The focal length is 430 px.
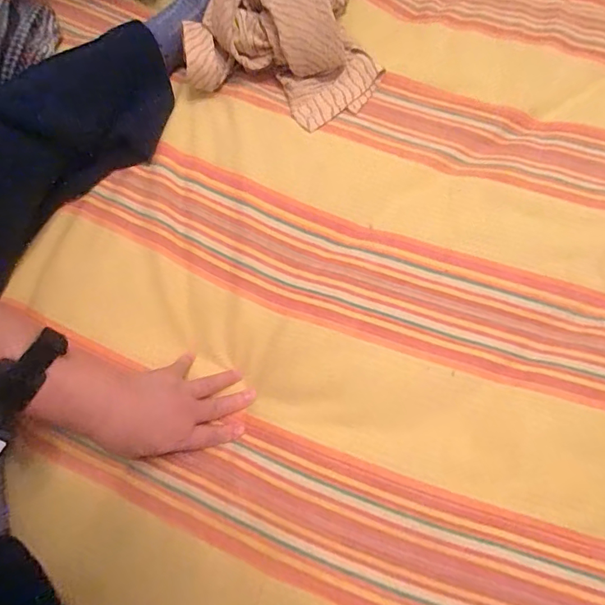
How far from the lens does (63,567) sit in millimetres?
442

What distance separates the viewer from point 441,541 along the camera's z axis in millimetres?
424

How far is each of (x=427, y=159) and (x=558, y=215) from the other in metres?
0.162

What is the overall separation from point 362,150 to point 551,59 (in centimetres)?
30.6

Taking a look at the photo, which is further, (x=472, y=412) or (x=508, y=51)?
(x=508, y=51)

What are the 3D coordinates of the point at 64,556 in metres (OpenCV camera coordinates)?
(-0.223, 0.230, 0.445)

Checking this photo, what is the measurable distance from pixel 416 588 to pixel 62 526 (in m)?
0.333

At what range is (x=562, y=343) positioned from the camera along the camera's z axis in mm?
463

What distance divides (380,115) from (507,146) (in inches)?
6.44

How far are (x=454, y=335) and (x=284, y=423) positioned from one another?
202mm

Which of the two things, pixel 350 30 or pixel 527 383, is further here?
pixel 350 30

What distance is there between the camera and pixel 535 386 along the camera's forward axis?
1.491 ft

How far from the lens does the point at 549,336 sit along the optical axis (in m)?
0.465

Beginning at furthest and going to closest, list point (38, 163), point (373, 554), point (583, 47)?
point (583, 47)
point (38, 163)
point (373, 554)

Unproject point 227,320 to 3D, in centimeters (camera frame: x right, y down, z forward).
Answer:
(-8.5, 1.5, 49.3)

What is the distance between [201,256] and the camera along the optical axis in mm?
496

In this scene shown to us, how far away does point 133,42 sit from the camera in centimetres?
50.0

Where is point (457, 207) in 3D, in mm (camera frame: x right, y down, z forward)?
(183, -116, 496)

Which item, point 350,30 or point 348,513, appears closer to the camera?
point 348,513

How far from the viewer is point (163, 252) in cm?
49.7

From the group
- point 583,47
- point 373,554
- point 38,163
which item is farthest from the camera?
point 583,47

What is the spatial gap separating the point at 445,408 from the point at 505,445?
0.063 m

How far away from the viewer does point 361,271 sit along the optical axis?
0.484 metres
